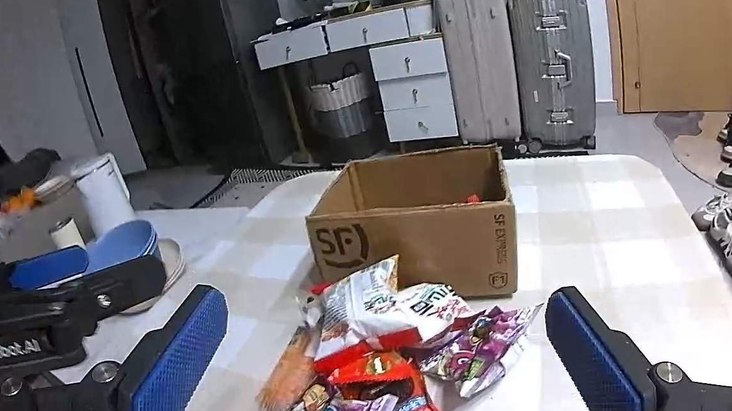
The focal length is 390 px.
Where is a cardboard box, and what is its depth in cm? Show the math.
Pixel: (348, 216)
Edge pixels: (307, 227), (515, 220)
Size in pixels = sqrt((515 - 307)^2 + (227 - 220)^2) = 208 px
Real size: about 20.9 cm
Depth = focal length * real size / size in pixels = 390 * 20.9 / 208 = 39.2 cm
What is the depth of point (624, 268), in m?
0.388
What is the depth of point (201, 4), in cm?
203.2
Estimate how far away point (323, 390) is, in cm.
28.1
